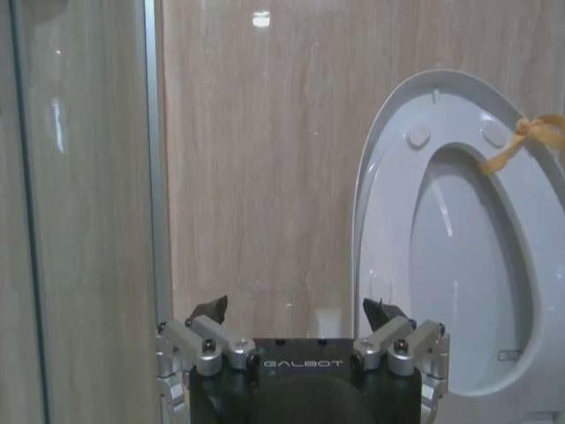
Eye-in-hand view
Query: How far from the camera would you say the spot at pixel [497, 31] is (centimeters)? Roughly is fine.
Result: 74
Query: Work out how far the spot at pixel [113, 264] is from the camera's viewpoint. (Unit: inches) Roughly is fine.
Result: 28
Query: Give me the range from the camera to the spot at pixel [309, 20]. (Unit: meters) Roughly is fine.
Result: 0.73
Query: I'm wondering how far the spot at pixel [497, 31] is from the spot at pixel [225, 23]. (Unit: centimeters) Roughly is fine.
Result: 71
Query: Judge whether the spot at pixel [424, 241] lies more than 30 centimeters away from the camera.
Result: Yes.
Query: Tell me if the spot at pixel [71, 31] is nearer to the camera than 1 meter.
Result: Yes.
